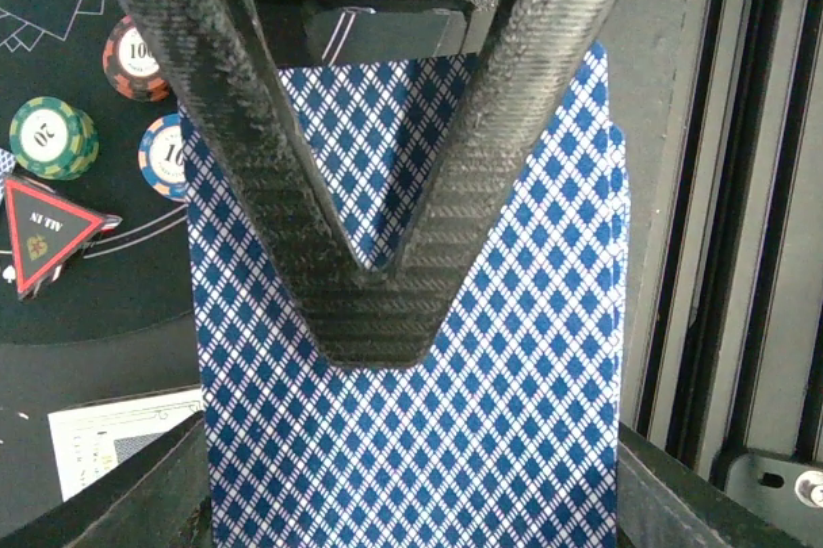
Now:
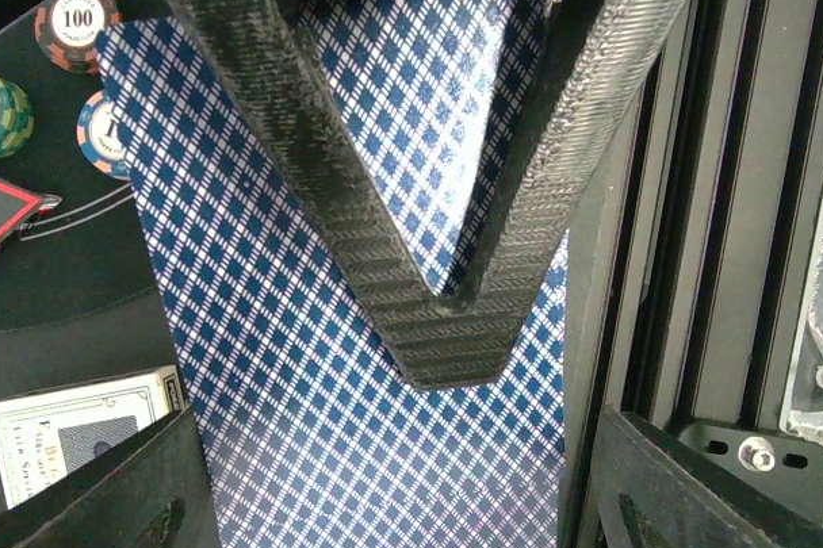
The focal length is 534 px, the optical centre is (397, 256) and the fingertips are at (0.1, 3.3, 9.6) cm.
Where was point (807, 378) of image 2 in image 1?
out of view
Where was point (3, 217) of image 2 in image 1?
[69, 236]
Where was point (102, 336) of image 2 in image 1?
[156, 350]
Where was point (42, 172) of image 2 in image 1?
[106, 194]
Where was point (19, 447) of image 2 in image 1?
[78, 455]
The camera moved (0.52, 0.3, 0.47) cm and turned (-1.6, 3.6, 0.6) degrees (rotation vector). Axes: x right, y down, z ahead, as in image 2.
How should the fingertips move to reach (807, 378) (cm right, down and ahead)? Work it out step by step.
In image 1: out of view, so can't triangulate
Depth ≈ 24.4 cm
Right of the camera ≈ 19.0 cm
Down from the camera ≈ 5.7 cm
Offset = (right, down, depth) − fingertips = (19.0, 5.7, 24.4) − (0.1, 3.3, 9.6) = (18.9, 2.4, 14.8) cm
Between the fingers? no
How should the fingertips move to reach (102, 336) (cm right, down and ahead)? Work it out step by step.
In image 1: (156, 350)
Lens distortion: small
With the camera's turn undone = (156, 350) rotated by (1.6, -3.6, -0.6) degrees = (117, 340)
Shift in x = 117 − 102 = 15 px
Pixels from centre = 117 − 397 = -280 px
Depth = (focal length × move right − pixels from centre × move ahead) / shift = (534 × 0.52 − (-280) × 0.47) / 15 = (277.68 − (-131.6)) / 15 = 409.28 / 15 = 27.3 cm
Right of the camera ≈ -15.3 cm
Down from the camera ≈ 4.1 cm
Offset = (right, down, depth) − fingertips = (-15.3, 4.1, 27.3) − (0.1, 3.3, 9.6) = (-15.4, 0.8, 17.7) cm
Between the fingers? no
